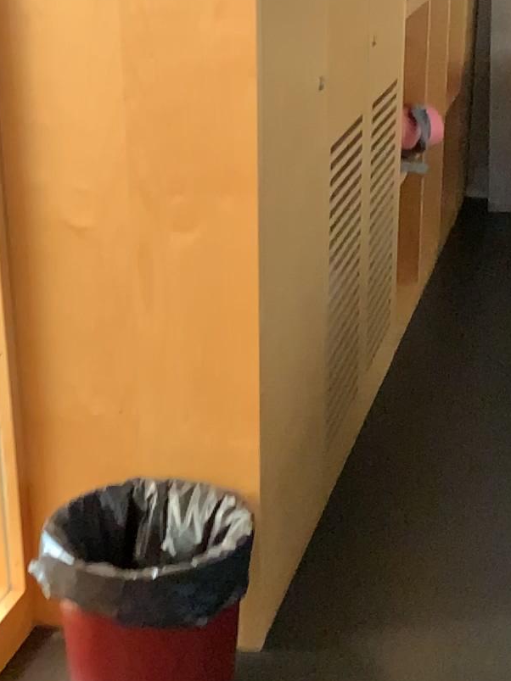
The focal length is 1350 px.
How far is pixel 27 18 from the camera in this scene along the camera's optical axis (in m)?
2.34

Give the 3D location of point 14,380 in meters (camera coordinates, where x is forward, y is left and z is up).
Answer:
(2.59, 0.45, -0.07)

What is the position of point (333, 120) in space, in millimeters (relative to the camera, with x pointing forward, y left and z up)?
(2889, -166, 471)

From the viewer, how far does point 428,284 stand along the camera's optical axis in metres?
4.89

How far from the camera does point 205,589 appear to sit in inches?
90.6

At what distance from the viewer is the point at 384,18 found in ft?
11.8

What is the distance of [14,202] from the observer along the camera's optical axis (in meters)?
2.47

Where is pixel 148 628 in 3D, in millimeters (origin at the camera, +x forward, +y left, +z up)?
(2267, 176, -477)

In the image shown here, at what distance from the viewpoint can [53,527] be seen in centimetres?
261

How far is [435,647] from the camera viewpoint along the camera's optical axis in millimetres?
2747

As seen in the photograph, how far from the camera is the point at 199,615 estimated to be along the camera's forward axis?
2.29 metres

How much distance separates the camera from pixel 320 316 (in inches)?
118
